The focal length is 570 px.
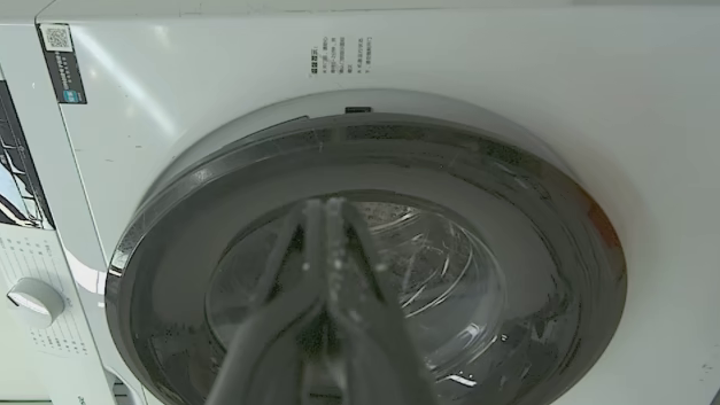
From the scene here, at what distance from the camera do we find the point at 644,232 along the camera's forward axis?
1.893ft

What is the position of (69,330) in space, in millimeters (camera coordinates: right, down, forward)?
(-321, 142, 606)

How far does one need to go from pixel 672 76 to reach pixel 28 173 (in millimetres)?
560

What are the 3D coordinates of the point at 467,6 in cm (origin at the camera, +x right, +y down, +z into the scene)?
(8.2, -15.0, 43.4)

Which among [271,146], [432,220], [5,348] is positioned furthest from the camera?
[5,348]

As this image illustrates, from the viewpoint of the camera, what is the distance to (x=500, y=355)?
0.638 metres

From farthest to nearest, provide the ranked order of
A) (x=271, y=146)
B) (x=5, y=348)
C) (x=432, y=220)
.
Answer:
1. (x=5, y=348)
2. (x=432, y=220)
3. (x=271, y=146)

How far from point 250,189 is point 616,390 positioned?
55.4 centimetres

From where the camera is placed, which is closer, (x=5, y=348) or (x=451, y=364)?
(x=451, y=364)

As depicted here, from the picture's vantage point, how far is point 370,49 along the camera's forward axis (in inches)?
17.35

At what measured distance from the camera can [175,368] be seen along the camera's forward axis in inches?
23.41

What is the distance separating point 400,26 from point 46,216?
368 millimetres

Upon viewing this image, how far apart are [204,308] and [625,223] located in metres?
0.421

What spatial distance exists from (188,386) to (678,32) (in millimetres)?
572

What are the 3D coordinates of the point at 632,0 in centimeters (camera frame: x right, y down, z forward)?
(21.2, -15.8, 45.2)

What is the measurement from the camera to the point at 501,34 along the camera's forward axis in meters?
0.444

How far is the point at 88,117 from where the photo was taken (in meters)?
0.457

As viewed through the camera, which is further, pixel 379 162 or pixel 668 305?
pixel 668 305

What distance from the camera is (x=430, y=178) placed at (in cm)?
46.8

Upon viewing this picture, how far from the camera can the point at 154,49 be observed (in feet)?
1.399

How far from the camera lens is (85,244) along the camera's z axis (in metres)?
0.533

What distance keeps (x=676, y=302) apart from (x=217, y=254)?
0.498 metres

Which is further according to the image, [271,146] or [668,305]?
[668,305]
